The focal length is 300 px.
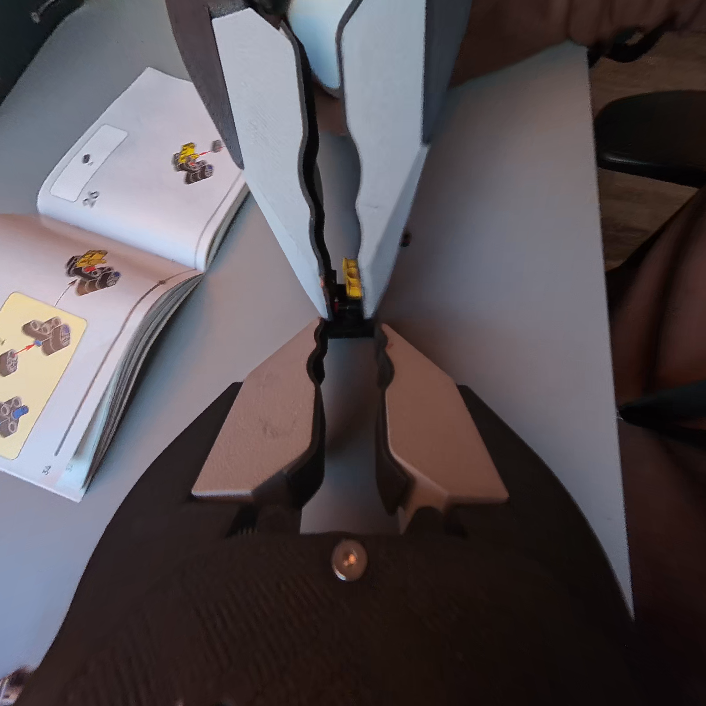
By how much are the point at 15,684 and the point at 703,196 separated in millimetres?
423

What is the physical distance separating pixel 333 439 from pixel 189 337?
0.090m

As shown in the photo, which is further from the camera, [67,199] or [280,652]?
[67,199]

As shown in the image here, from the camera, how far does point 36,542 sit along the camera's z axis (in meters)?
0.127

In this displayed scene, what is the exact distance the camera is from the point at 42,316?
12.8cm

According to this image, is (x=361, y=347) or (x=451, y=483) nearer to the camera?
(x=451, y=483)

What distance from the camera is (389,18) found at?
0.284 ft

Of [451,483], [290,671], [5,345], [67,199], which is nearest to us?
[290,671]

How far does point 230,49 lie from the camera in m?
0.094

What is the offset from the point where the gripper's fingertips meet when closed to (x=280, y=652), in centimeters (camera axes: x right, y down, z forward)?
(-1.0, 5.6, -11.2)

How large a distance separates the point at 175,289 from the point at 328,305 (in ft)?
0.253

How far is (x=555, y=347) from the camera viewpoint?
156mm

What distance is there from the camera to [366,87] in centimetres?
9.4

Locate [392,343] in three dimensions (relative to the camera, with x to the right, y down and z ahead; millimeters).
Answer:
(15, -4, 115)

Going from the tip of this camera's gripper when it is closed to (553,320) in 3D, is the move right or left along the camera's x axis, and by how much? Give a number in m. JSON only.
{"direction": "right", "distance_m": 0.108}

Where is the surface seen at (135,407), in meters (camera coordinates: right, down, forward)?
(-0.105, 0.026, 0.142)

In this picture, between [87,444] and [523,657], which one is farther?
[87,444]

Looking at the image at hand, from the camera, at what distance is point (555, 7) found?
0.186 metres

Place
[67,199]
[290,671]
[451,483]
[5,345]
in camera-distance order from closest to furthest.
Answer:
[290,671]
[451,483]
[5,345]
[67,199]

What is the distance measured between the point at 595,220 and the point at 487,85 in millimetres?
117

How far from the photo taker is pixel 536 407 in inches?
5.81

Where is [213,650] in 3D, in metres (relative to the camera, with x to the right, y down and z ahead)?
(-0.019, 0.041, 0.041)

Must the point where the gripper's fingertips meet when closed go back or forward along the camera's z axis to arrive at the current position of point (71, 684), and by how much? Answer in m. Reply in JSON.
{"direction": "back", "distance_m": 0.113}

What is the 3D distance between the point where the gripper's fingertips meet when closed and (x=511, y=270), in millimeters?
96

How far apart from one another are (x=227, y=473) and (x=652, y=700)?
0.251 ft

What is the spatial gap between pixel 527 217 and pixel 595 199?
0.045 m

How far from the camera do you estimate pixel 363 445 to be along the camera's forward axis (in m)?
0.141
